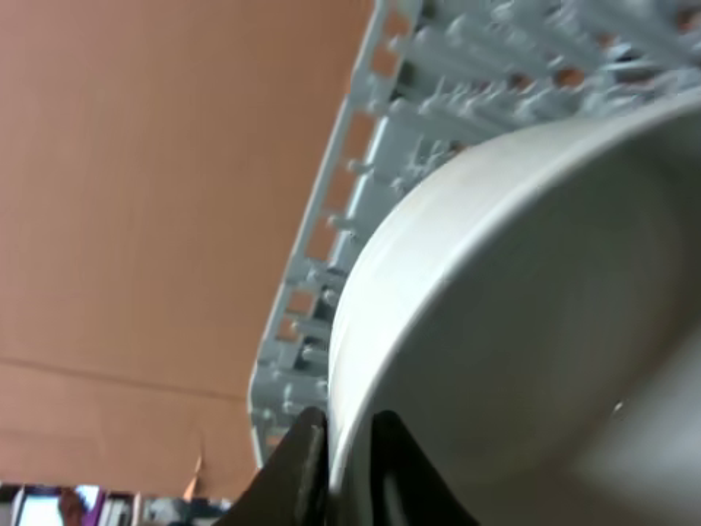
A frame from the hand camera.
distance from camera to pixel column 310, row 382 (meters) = 0.49
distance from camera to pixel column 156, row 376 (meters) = 0.57
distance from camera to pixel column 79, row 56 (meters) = 0.47
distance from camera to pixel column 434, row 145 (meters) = 0.42
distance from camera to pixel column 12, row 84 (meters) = 0.46
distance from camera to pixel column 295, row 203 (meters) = 0.57
